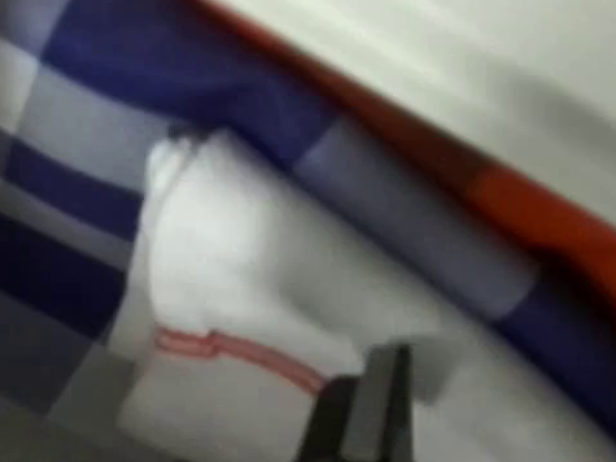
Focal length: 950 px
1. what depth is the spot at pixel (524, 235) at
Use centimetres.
around 16 cm
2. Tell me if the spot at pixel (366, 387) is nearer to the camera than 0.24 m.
yes
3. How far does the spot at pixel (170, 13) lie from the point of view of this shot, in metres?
around 0.16 m
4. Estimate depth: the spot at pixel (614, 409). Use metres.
around 0.16 m
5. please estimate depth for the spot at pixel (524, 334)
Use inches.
around 6 in
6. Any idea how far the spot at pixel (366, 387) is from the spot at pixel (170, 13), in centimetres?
around 7 cm
